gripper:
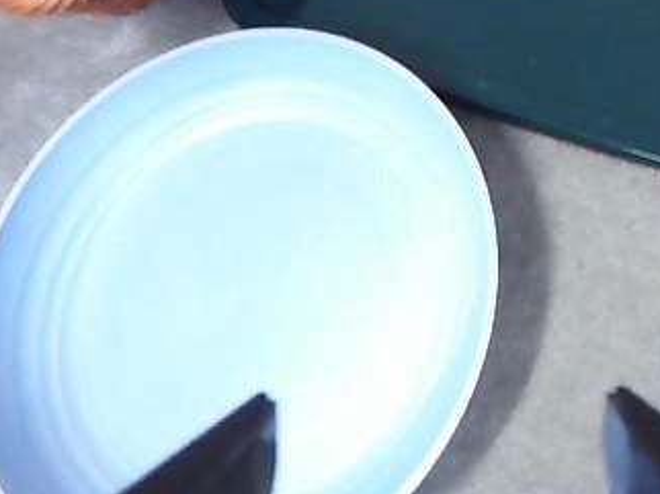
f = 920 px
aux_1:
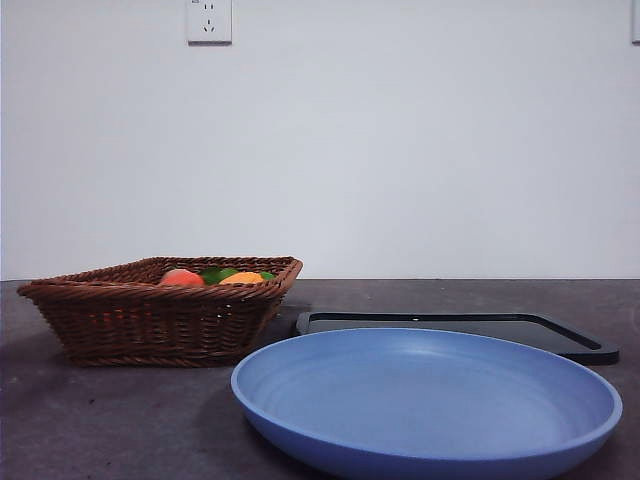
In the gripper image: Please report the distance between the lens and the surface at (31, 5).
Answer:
Roughly 0.34 m.
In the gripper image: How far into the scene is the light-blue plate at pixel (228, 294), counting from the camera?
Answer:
The camera is 0.34 m from the light-blue plate at pixel (228, 294).
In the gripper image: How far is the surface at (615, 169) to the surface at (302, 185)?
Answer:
It comes to 0.12 m.
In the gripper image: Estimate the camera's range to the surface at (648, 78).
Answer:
The surface at (648, 78) sits about 0.30 m away.
